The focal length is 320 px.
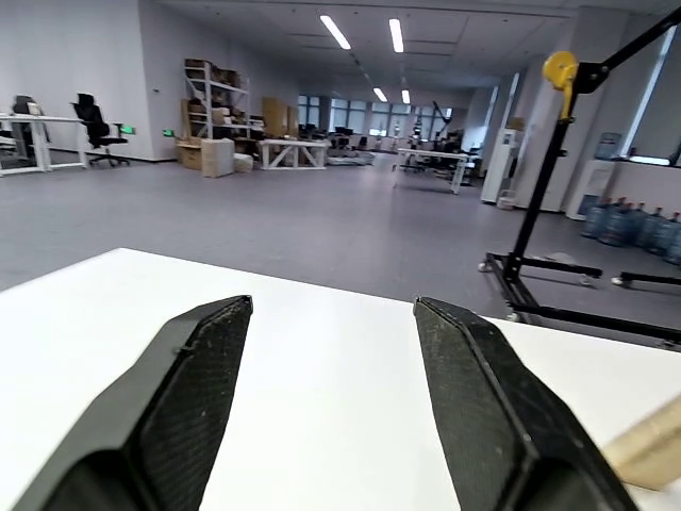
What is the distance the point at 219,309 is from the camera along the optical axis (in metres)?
0.081

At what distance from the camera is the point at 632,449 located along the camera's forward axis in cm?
20.2

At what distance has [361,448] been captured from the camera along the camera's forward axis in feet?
0.719

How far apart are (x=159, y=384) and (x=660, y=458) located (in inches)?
10.79

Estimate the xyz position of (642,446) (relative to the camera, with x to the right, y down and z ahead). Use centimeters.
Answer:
(18.6, 10.3, 19.6)

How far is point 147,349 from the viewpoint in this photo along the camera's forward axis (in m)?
0.065

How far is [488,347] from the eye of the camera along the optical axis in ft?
0.219

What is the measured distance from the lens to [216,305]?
0.278ft

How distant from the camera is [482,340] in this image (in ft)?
0.225

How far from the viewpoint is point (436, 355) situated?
8.4cm

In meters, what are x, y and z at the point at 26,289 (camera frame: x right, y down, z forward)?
(-0.352, 0.011, 0.360)

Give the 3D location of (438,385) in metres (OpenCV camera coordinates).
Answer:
(0.025, 0.027, 0.082)

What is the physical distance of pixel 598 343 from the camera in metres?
0.366
